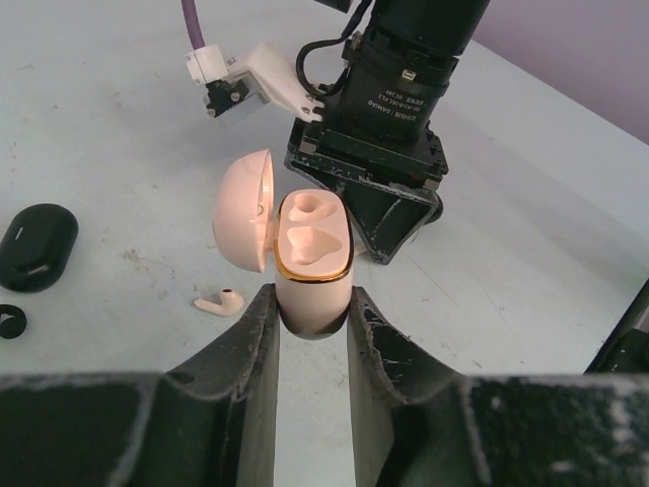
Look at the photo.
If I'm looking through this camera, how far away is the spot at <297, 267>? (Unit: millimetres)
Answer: Approx. 118 mm.
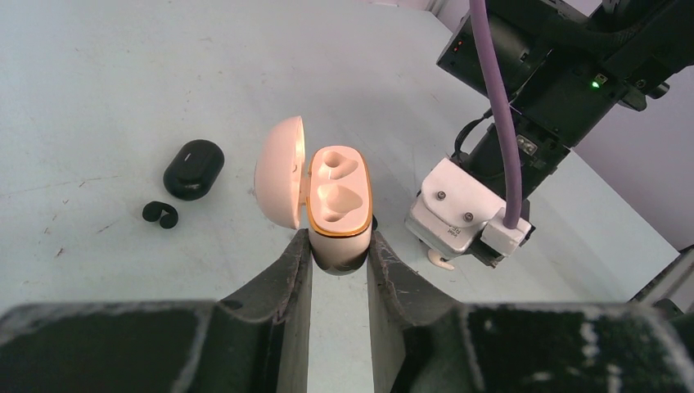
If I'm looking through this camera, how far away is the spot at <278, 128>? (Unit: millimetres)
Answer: Approx. 128 mm.
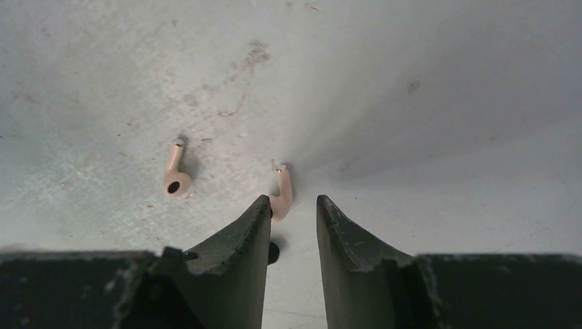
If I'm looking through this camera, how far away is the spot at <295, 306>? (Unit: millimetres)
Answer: Approx. 209 mm.
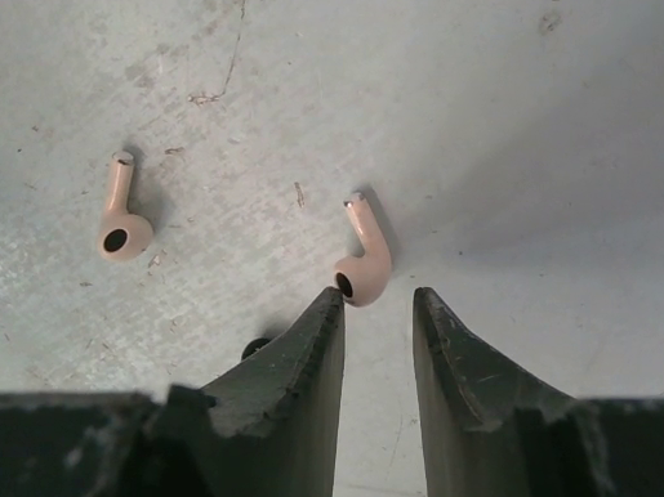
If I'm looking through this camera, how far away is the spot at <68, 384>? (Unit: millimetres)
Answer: Approx. 218 mm.
